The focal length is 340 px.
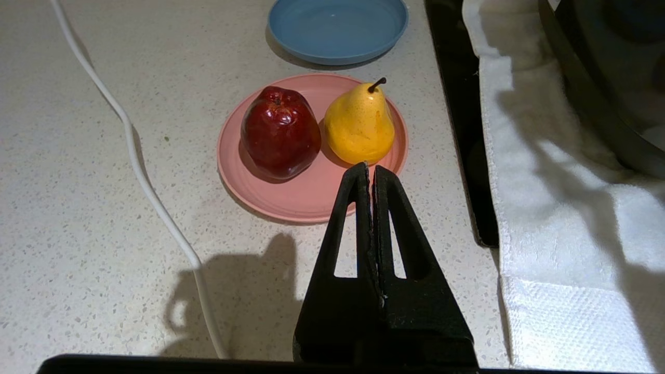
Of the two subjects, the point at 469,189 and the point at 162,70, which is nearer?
the point at 469,189

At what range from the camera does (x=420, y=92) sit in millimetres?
431

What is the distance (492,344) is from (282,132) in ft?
0.815

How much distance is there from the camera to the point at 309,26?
0.506 m

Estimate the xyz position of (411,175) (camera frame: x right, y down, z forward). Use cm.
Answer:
(8.4, -1.7, 36.2)

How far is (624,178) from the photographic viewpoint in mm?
339

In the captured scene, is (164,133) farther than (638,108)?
Yes

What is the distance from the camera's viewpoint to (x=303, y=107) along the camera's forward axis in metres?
0.306

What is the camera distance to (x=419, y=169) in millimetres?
366

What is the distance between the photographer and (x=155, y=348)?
276 mm

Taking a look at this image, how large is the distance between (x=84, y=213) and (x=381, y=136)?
1.014 ft

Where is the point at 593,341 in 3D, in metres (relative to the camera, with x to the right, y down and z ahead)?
(0.208, 0.120, 0.268)

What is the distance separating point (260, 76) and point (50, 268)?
31.2cm

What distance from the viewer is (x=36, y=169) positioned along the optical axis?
14.71 inches

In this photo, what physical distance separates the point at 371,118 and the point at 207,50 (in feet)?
1.001

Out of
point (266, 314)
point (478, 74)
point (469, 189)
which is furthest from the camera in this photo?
point (478, 74)

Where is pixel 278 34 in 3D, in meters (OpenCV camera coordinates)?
(-0.077, -0.224, 0.482)

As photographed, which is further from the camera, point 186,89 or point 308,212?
point 186,89

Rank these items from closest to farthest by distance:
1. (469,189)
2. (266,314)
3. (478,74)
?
(266,314) → (469,189) → (478,74)

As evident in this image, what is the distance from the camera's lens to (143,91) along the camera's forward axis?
436 millimetres

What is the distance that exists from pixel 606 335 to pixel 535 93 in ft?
0.900

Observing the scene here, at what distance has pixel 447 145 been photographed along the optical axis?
38.3cm

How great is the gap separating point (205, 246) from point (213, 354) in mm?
97
